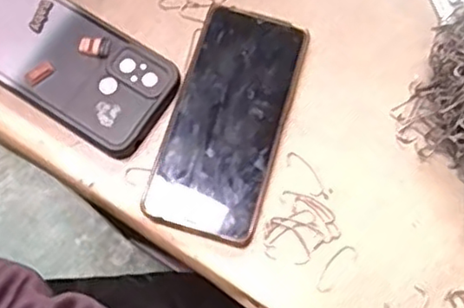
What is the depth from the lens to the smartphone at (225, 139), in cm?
45.9
